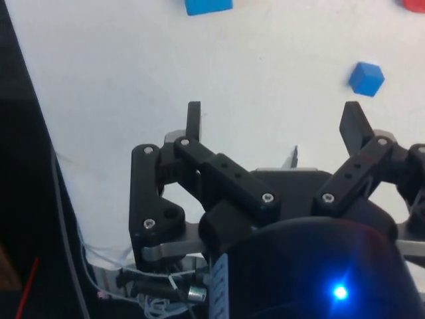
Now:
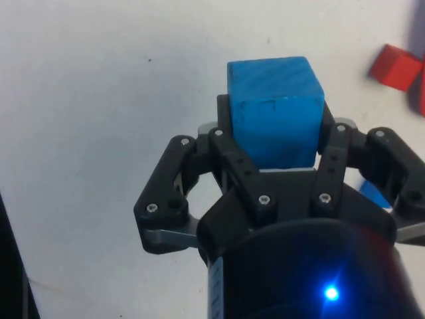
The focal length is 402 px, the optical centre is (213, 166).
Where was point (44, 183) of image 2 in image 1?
[68, 73]
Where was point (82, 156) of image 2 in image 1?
[100, 47]
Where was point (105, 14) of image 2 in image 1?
out of view
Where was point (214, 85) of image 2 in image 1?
out of view
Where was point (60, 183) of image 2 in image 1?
[82, 73]
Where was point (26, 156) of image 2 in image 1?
[52, 46]
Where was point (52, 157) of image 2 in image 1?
[74, 47]
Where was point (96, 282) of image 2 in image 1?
[116, 166]
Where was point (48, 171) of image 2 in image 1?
[71, 60]
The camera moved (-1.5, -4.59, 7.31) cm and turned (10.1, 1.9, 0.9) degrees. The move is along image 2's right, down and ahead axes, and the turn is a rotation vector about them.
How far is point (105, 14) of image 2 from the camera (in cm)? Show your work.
Same point in image 1: out of view, so can't triangulate
Depth by eye ≈ 37.8 cm
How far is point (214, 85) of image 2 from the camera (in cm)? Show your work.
Same point in image 1: out of view, so can't triangulate
Depth by eye ≈ 41.7 cm
